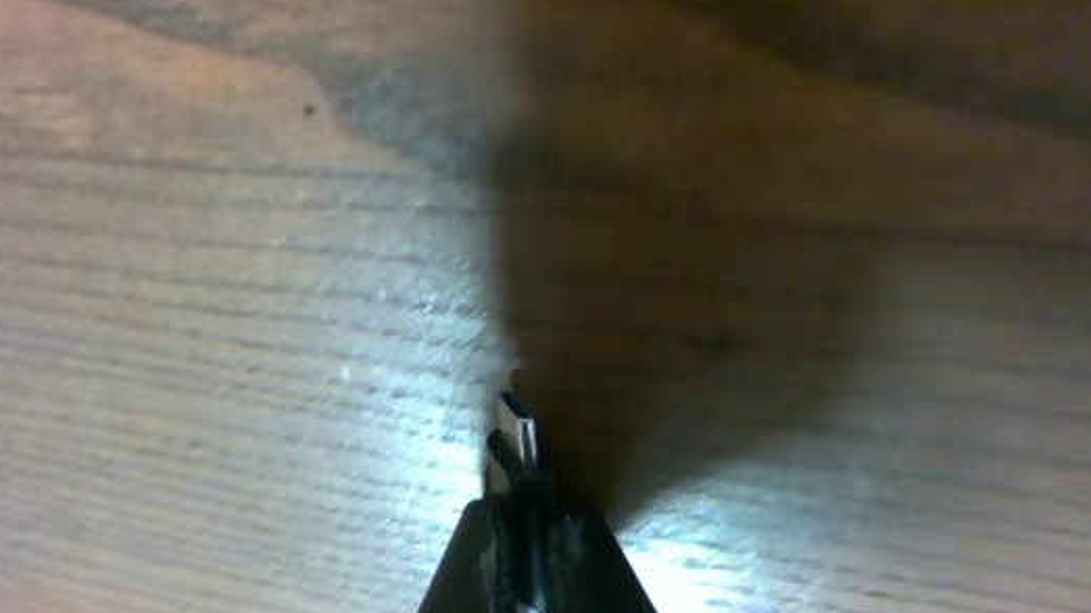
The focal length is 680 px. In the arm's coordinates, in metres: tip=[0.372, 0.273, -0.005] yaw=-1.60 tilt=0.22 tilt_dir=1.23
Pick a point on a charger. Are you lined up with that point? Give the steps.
Charger: at (520, 430)
Going straight down, the gripper lands at: (519, 532)
Gap right in the image ≈ 0.000 m
Gap up in the image ≈ 0.019 m
Image right, in the arm's axes = (cos(yaw), sin(yaw)) = (cos(-1.60), sin(-1.60)) = (-0.029, -1.000)
Image up, in the arm's axes = (-sin(yaw), cos(yaw)) = (1.000, -0.029)
Move = gap right × image right + gap up × image up = 0.000 × (-0.029, -1.000) + 0.019 × (1.000, -0.029) = (0.019, -0.001) m
Target = tip + move = (0.372, 0.273) + (0.019, -0.001) = (0.391, 0.272) m
Distance to move = √(0.019² + (-0.001)²) = 0.019 m
Lined up (within 0.02 m)? 0.019 < 0.02, so yes
